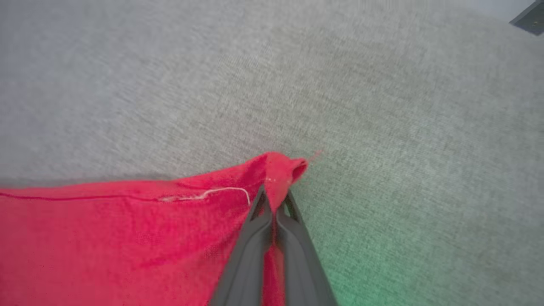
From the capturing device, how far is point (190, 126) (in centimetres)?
12.5

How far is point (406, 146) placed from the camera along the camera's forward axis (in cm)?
11.9

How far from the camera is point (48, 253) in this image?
10.7 cm

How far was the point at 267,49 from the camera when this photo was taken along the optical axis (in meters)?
0.132

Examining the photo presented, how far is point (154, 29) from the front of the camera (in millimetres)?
138

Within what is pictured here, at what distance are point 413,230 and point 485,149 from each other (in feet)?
0.216

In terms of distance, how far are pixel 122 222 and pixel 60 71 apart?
0.380ft

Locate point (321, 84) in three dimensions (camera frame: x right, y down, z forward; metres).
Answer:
(0.031, -0.040, 0.126)

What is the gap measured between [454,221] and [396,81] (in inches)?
3.37

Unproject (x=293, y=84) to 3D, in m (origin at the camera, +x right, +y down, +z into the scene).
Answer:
(0.013, -0.041, 0.127)

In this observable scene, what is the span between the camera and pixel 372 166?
0.117 metres

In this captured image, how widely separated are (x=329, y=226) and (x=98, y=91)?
163mm

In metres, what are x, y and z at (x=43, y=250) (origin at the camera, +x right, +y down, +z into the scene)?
(-0.124, 0.054, 0.107)

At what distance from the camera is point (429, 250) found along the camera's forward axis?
0.109 metres

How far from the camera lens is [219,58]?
0.432ft

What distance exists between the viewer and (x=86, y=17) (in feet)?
0.471

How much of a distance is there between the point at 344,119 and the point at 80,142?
0.531ft

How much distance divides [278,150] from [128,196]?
0.279 ft
